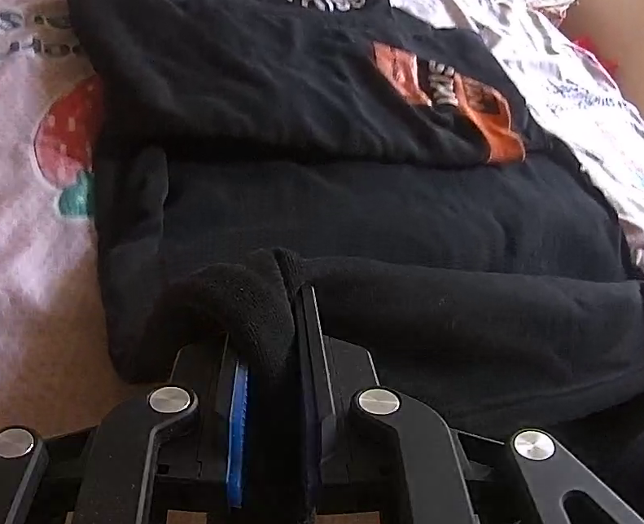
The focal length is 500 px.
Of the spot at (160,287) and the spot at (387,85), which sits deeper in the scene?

The spot at (387,85).

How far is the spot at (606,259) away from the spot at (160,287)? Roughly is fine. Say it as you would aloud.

Thirty-three centimetres.

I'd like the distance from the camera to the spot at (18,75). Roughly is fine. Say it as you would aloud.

Twenty-three centimetres.

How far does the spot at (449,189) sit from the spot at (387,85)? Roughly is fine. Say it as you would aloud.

Nine centimetres.

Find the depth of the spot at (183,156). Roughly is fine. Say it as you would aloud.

Twenty-five centimetres.

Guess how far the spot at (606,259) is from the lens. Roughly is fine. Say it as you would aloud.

Thirty-six centimetres.

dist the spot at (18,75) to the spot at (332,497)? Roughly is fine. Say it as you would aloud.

Twenty-eight centimetres.

